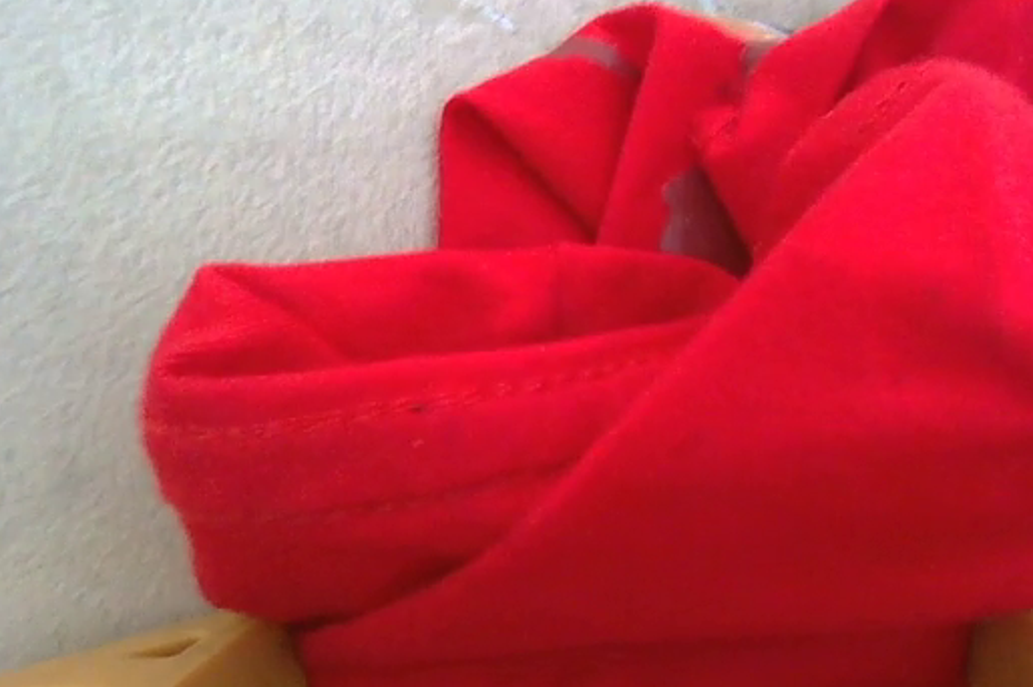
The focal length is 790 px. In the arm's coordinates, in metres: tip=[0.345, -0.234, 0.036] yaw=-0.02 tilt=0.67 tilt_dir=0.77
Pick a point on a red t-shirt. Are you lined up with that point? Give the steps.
Red t-shirt: at (646, 535)
Spot straight below the gripper: (623, 632)
Error right in the image ≈ -0.010 m (measured in the arm's xy plane; from this camera angle, the point appears right of the landing spot)
Error up in the image ≈ 0.017 m
Image right, in the arm's axes = (cos(yaw), sin(yaw)) = (cos(-0.02), sin(-0.02)) = (1.000, -0.020)
Image up, in the arm's axes = (-sin(yaw), cos(yaw)) = (0.020, 1.000)
Move = error right * image right + error up * image up = -0.010 * (1.000, -0.020) + 0.017 * (0.020, 1.000) = (-0.010, 0.017) m
Goal = tip + move = (0.345, -0.234) + (-0.010, 0.017) = (0.335, -0.217) m
Distance to move = sqrt((-0.010)^2 + 0.017^2) = 0.01972 m
Lined up (within 0.02 m)? 0.01972 < 0.02, so yes
